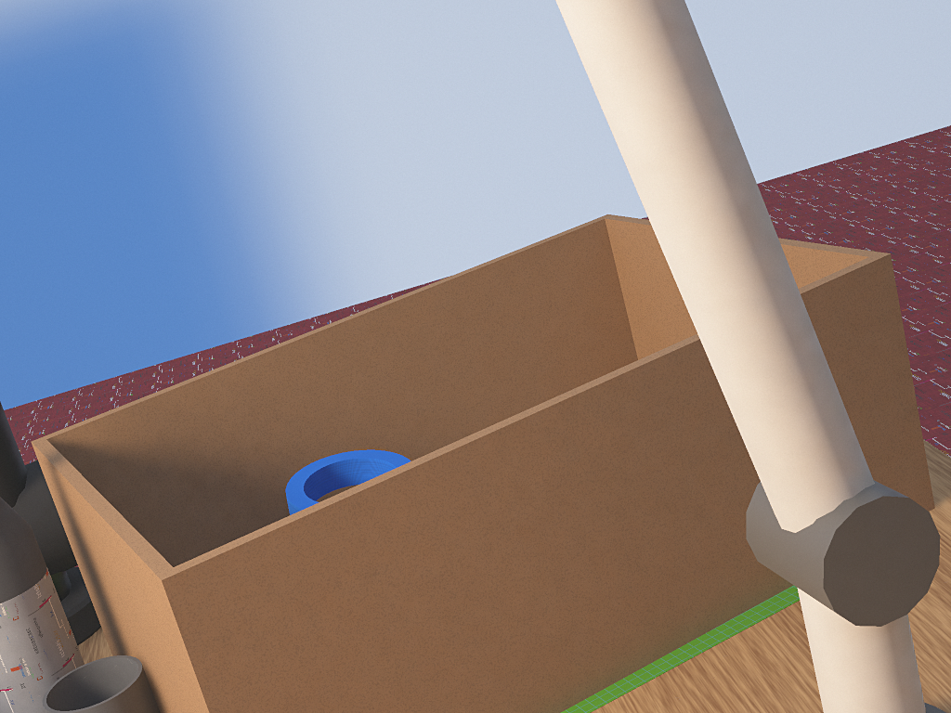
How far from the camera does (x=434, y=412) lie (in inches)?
55.18

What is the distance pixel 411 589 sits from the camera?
0.973 m

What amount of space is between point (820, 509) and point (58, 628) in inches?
25.06

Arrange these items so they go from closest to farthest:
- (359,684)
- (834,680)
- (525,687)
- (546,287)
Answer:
1. (834,680)
2. (359,684)
3. (525,687)
4. (546,287)

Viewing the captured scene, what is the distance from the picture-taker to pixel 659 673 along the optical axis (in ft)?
3.481

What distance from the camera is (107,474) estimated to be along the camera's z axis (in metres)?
1.262

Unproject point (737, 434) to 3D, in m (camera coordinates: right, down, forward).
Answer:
(0.194, 0.057, 1.080)

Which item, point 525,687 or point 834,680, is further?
point 525,687

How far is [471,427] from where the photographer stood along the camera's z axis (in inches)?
56.04

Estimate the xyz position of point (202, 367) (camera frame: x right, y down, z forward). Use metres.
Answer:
(-1.043, 0.041, 5.593)

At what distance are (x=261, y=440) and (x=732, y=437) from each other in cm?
45.5

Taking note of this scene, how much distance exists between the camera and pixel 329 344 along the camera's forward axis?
1.339 metres

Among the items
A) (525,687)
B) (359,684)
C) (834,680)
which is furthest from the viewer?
(525,687)

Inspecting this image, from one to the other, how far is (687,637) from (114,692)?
0.449 m

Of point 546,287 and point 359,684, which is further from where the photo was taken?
point 546,287

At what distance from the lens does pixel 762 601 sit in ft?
3.667

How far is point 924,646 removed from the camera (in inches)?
39.69

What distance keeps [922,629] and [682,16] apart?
1.739 ft

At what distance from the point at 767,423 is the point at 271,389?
0.646 metres

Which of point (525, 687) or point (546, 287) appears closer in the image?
point (525, 687)

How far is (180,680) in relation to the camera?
97.8 centimetres

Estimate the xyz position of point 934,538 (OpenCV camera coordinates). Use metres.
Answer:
(0.250, 0.099, 0.796)

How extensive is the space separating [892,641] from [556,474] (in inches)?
10.80
